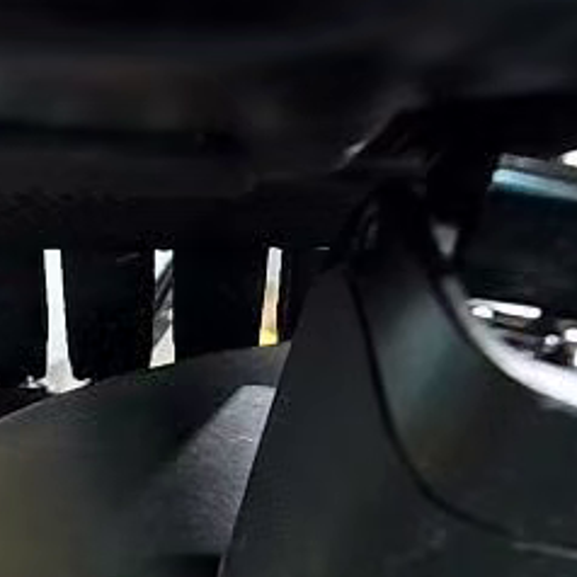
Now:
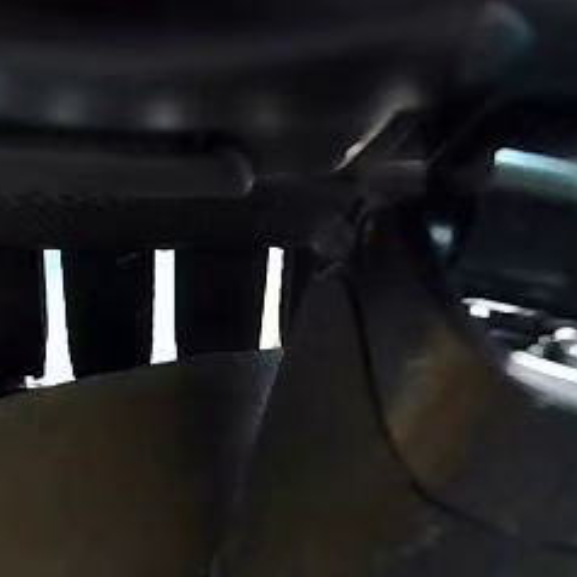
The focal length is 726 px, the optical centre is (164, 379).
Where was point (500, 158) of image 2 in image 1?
moved
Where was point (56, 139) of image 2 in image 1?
on the gripper
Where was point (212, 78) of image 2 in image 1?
on the gripper
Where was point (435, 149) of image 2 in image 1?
on the gripper
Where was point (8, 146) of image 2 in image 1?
on the gripper
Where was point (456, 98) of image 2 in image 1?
on the gripper
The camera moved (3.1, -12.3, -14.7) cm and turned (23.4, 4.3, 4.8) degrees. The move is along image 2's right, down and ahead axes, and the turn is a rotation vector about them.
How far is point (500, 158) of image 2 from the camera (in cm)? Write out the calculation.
Match in image 1: it moved, so can't triangulate
Estimated depth ≈ 6.6 cm
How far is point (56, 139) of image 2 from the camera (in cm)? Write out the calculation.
Match in image 1: it moves with the camera, so can't triangulate
Estimated depth ≈ 6.5 cm
